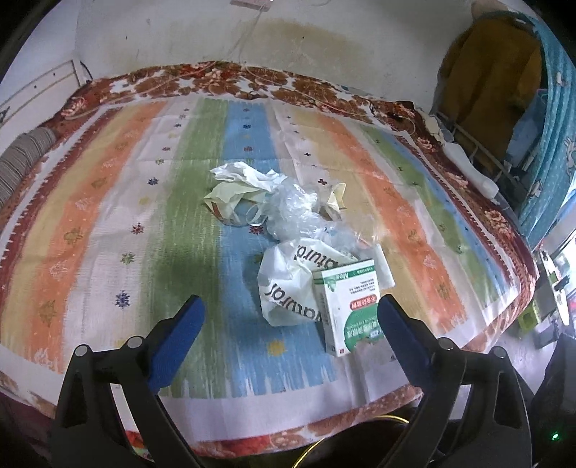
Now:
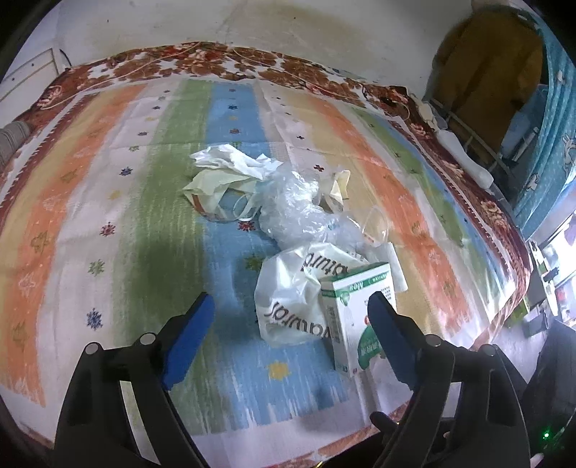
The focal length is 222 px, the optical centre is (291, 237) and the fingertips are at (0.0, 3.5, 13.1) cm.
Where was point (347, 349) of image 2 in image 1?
[334, 330]
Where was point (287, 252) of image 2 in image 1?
[283, 243]
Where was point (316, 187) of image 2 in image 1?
[315, 197]
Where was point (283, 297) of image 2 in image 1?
[279, 279]
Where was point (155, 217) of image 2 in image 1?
[180, 220]
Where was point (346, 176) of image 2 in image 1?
[342, 188]
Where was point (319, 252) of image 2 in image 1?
[310, 246]
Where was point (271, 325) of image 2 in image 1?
[271, 305]
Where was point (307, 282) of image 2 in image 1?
[300, 270]
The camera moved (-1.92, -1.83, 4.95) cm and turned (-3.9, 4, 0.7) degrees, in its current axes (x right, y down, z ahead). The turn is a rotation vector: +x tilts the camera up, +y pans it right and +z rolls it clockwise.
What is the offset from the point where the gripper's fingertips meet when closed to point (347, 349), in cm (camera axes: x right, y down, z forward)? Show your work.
Match in image 1: (334, 330)
Lens distortion: too large to triangulate
Depth by eye: about 17.5 cm
Right of the camera: about 5.0 cm
Down from the camera: about 10.0 cm
Offset = (right, down, depth) - fingertips = (5.0, 10.0, 17.5) - (0.0, 3.5, 13.1) = (5.0, 6.5, 4.4) cm
Between the fingers? no
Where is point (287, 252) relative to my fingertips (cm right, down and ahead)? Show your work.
Match in image 1: (283, 243)
Lens distortion: small
Corrected for the turn = (283, 243) rotated by (3.9, -4, -0.7) degrees = (267, 228)
Disparity in y = 228 - 252 = -24 px
Pixels from centre = 228 - 237 = -9 px
Depth = (focal length * move down - pixels from centre * move ahead) / disparity = (222 * (-1.83) - (-9) * 4.95) / (-24) = (-406.26 - (-44.55)) / (-24) = -361.71 / (-24) = 15.1 cm
Right of the camera = (x - centre x) * depth / focal length = (287 - 291) * 15.1 / 222 = -0.3 cm
Down from the camera = (y - centre y) * depth / focal length = (252 - 237) * 15.1 / 222 = 1.0 cm
Offset = (right, down, depth) - fingertips = (-0.3, 1.0, 15.1) - (0.0, 3.5, 13.1) = (-0.3, -2.5, 2.0) cm
Between the fingers? no
